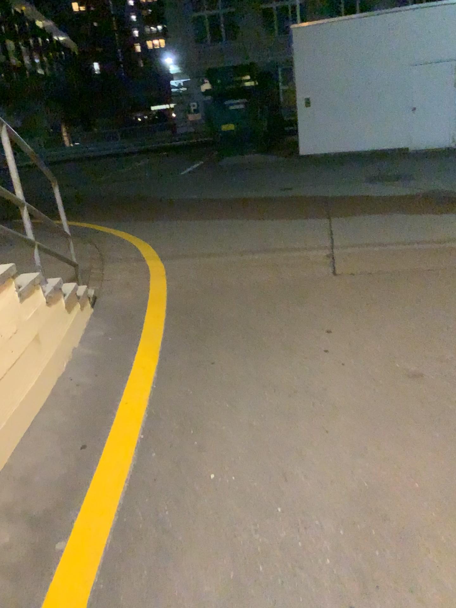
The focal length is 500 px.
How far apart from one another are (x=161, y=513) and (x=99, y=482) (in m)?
0.35

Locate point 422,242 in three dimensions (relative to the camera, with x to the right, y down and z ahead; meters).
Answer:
(1.88, -0.53, 4.85)

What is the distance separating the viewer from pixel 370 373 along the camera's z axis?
272cm

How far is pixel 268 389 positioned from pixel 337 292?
1.45 meters

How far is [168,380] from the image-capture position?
2896 millimetres

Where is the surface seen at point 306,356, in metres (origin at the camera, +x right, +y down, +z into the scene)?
(0.47, 0.35, 2.97)

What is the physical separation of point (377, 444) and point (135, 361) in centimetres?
159

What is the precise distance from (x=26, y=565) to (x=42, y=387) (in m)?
1.12

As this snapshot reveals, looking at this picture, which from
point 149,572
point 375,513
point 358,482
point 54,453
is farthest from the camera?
point 54,453

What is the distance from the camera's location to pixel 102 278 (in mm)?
4902

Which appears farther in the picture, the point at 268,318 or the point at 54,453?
the point at 268,318

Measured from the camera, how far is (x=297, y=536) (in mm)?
1758

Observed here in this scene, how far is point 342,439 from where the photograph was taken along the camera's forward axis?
222cm

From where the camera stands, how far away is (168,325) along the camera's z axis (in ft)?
11.9

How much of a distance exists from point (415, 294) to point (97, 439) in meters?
2.44

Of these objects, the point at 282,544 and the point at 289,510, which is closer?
the point at 282,544

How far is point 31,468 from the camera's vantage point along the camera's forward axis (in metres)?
2.26

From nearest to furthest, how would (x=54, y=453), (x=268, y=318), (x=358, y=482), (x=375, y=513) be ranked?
(x=375, y=513)
(x=358, y=482)
(x=54, y=453)
(x=268, y=318)

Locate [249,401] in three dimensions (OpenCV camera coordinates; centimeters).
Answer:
(12, 54, 259)

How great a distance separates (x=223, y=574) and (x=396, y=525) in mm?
625

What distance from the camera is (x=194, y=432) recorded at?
239cm

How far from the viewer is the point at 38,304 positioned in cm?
281
